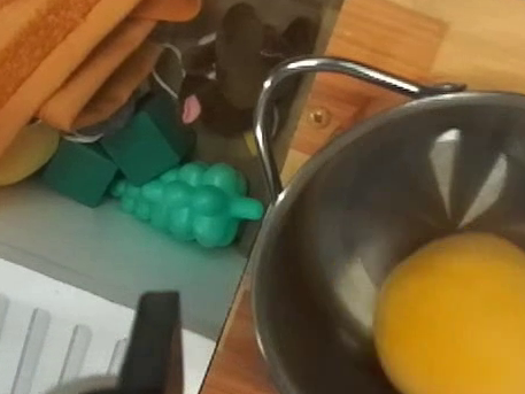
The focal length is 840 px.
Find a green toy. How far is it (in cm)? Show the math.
Pixel: (191, 203)
Edges: (180, 166), (197, 242)
Size in pixels = √((197 - 180)² + (242 - 166)²) = 78 px
True size ≈ 4.1 cm
Depth = focal length × true size / size in pixels = 840 × 4.1 / 78 = 44.2 cm
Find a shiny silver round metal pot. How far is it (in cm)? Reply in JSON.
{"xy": [496, 163], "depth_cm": 27.9}
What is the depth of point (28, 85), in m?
0.365
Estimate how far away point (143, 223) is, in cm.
45.0
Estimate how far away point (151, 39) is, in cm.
39.2
